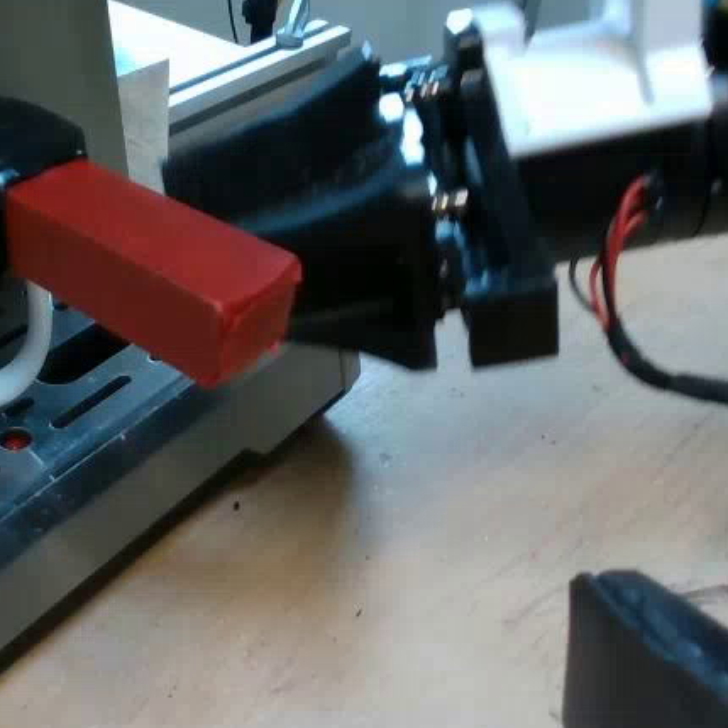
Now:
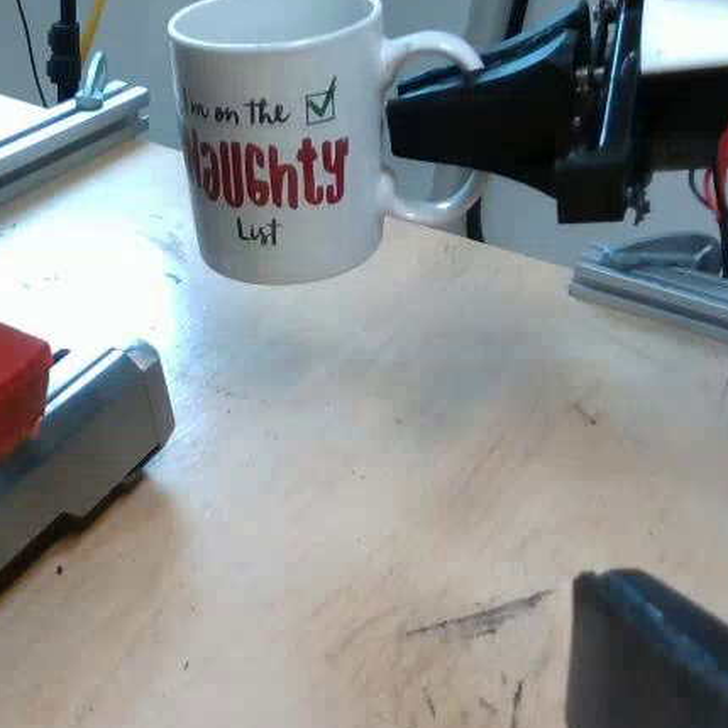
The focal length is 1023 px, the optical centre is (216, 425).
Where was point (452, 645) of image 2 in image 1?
hidden
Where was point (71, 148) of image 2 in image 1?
[269, 87]
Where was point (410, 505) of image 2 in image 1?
[604, 476]
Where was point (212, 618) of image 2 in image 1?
[387, 570]
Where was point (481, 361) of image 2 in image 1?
[692, 332]
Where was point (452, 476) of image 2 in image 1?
[653, 450]
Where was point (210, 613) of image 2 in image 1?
[386, 564]
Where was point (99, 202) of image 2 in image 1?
hidden
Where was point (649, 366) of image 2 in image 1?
out of view
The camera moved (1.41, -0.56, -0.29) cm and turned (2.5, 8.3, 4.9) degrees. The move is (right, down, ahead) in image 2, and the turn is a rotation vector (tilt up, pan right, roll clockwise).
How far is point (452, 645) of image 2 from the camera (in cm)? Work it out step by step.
Same point in image 1: hidden, so can't triangulate
Depth: about 37.6 cm
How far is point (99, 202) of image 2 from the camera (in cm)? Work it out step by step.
Same point in image 1: hidden, so can't triangulate
Depth: about 65.2 cm
